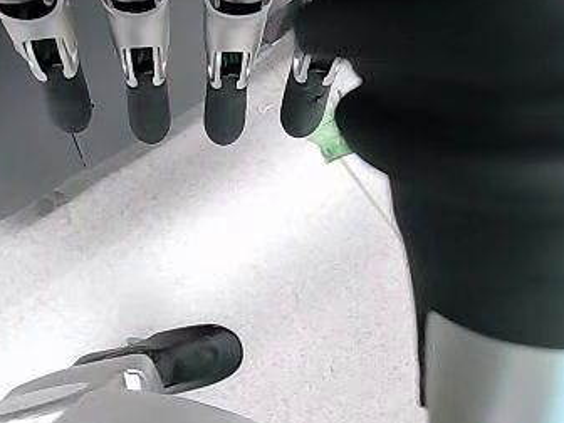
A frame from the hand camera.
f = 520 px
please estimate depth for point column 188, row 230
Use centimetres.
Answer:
Depth: 62.2 centimetres.
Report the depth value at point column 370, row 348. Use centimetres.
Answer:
It's 61.7 centimetres away.
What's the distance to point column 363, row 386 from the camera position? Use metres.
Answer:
Depth: 0.602 metres.
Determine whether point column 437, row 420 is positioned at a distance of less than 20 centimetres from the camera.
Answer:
yes
